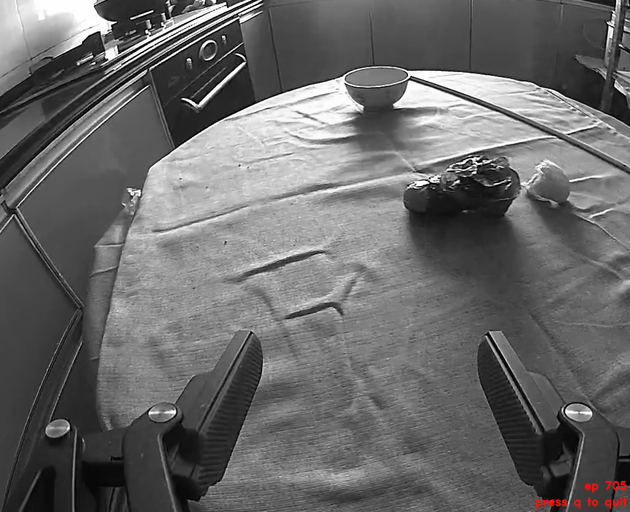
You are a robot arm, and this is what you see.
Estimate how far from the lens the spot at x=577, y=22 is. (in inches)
~44.2 inches.
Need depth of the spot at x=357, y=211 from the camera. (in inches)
~16.8 inches.
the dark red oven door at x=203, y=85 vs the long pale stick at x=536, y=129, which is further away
The dark red oven door.
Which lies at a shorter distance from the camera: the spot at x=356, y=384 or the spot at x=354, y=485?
The spot at x=354, y=485.
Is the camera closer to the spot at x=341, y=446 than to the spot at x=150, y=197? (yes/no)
Yes.
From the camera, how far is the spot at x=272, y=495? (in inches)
~8.8 inches.
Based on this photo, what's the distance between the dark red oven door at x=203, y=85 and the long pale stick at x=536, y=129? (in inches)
~31.3 inches.
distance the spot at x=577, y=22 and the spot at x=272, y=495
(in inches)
~73.4 inches.
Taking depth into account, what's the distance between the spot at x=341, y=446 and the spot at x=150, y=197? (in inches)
~16.9 inches.
